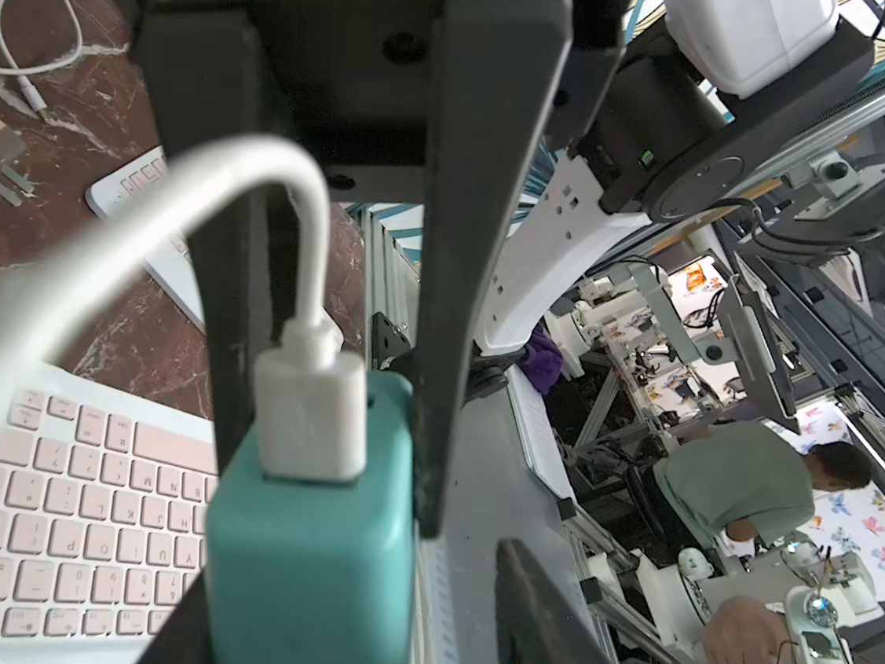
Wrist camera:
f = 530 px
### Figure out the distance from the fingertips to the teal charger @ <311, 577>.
Around 3.7 cm to the teal charger @ <311, 577>.

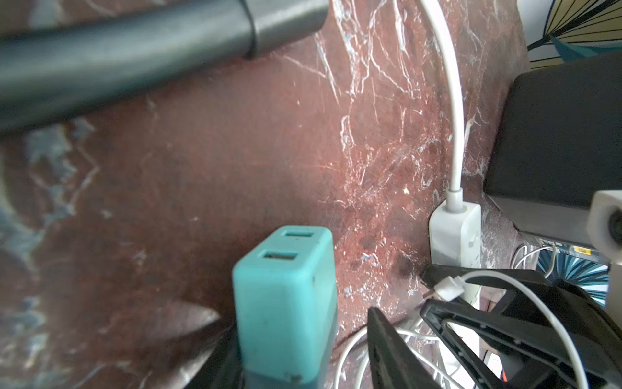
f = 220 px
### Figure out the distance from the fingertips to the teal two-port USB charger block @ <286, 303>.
Around 4.0 cm to the teal two-port USB charger block @ <286, 303>.

